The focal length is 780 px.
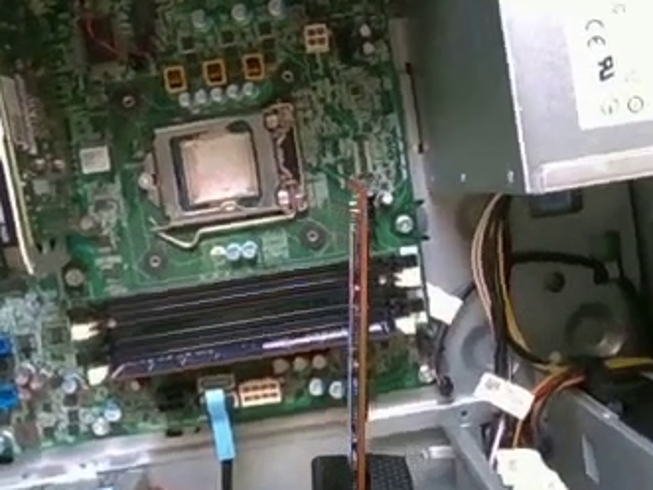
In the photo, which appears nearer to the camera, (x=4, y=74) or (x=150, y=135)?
(x=4, y=74)

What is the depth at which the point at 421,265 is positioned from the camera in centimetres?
37.1

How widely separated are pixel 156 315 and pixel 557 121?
0.209 metres

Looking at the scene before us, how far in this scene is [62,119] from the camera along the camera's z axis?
353 mm

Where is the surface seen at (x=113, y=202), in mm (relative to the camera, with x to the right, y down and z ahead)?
(-100, -20, 363)

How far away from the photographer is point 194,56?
35.9cm

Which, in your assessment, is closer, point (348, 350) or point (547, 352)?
point (348, 350)

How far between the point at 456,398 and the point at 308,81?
16.8 cm

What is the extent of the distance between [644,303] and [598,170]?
7.17 inches

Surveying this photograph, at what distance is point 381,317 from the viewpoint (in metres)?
0.356

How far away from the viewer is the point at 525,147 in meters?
0.228

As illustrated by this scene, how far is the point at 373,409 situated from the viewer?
0.386 metres

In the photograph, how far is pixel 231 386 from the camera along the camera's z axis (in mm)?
363

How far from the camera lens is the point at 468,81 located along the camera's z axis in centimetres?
27.3

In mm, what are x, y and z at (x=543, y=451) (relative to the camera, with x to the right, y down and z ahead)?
(101, 97, 369)

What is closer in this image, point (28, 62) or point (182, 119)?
point (28, 62)

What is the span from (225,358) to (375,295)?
73mm

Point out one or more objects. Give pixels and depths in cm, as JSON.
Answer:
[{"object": "silver processor", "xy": [221, 170], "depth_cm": 35.9}]
